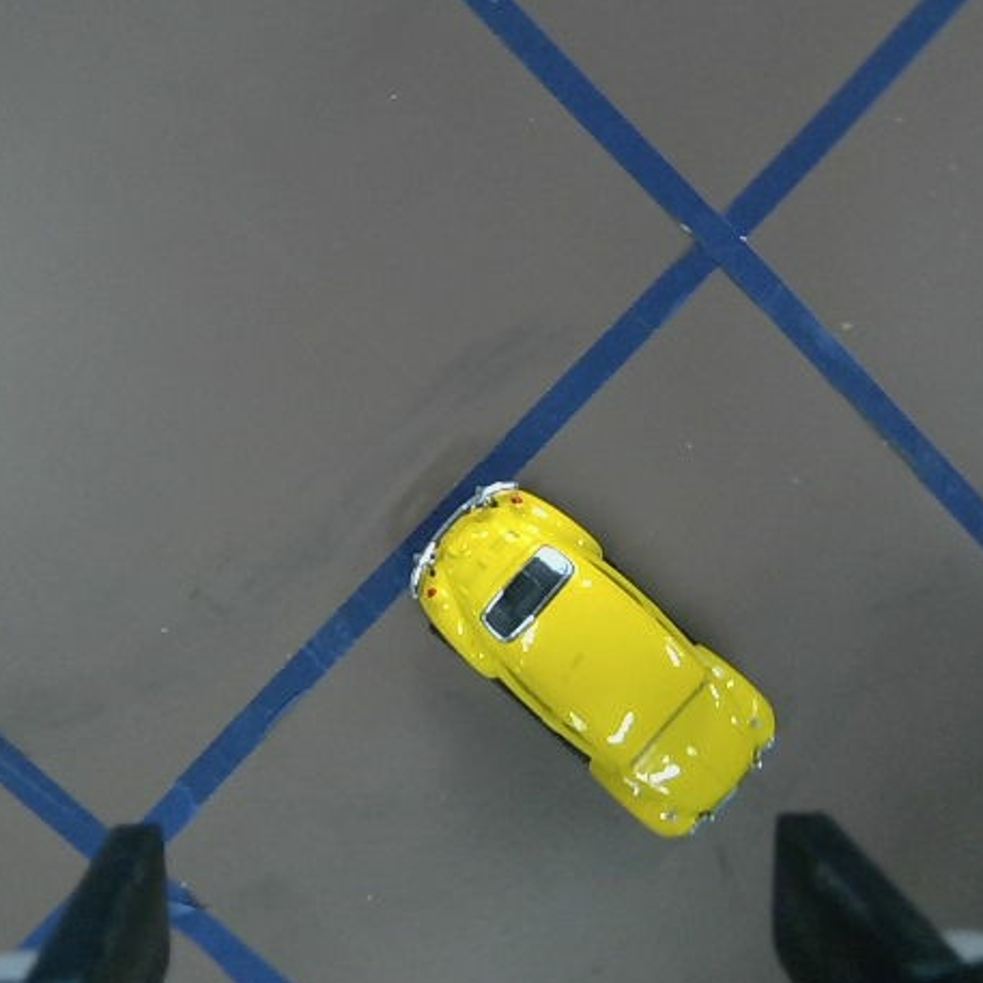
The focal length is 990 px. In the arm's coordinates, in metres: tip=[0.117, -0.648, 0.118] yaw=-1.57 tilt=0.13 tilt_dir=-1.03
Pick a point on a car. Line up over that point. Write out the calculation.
Car: at (510, 581)
Going straight down, the gripper lands at: (387, 680)
Gap right in the image ~ 0.028 m
Gap up in the image ~ 0.031 m
Image right, in the arm's axes = (cos(yaw), sin(yaw)) = (cos(-1.57), sin(-1.57)) = (0.001, -1.000)
Image up, in the arm's axes = (-sin(yaw), cos(yaw)) = (1.000, 0.001)
Move = gap right * image right + gap up * image up = 0.028 * (0.001, -1.000) + 0.031 * (1.000, 0.001) = (0.031, -0.028) m
New position = tip + move = (0.117, -0.648) + (0.031, -0.028) = (0.148, -0.676) m
Distance to move = sqrt(0.031**2 + (-0.028)**2) = 0.042 m
Lined up before moving (within 0.02 m)? 0.042 >= 0.02, so no
